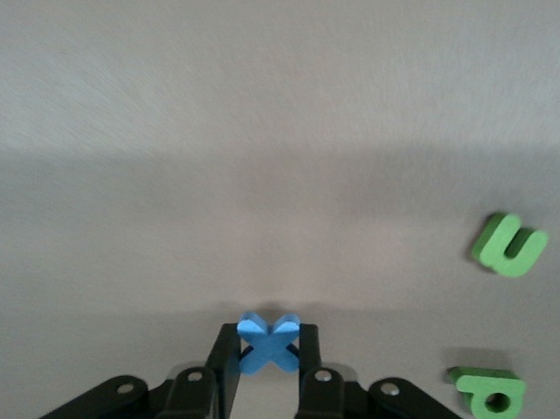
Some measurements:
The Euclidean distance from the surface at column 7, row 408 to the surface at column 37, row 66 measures 16 cm.
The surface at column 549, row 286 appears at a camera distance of 17 cm.
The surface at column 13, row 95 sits 16 cm from the camera.
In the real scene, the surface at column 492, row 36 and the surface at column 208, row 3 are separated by 11 cm, point to point.
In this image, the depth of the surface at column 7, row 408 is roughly 18 cm.
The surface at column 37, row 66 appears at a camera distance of 16 cm.
